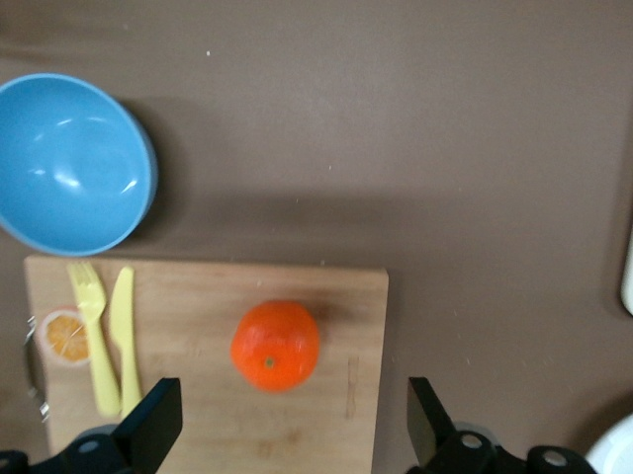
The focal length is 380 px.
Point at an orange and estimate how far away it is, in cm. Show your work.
Location: (275, 340)
Edges: (274, 301), (274, 390)
Size in the image = 390 - 301 = 89 px
True size ~ 7.2 cm
Distance from the camera = focal length * true size / size in the image = 380 * 7.2 / 89 = 30.7 cm
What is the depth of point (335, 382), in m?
0.367
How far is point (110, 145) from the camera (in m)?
0.317
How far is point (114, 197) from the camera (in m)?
0.328
